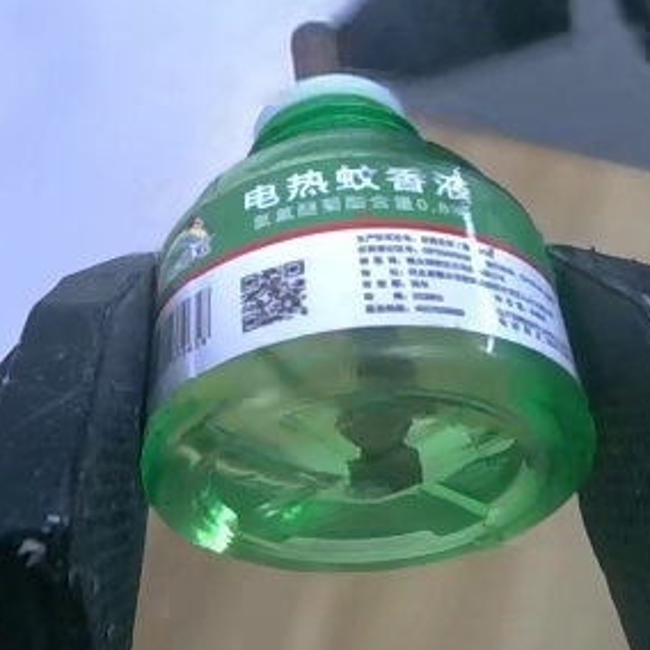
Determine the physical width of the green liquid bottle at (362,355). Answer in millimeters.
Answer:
I'd estimate 36 mm.
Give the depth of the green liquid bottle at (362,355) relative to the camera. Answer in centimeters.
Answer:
Depth: 6.9 cm.
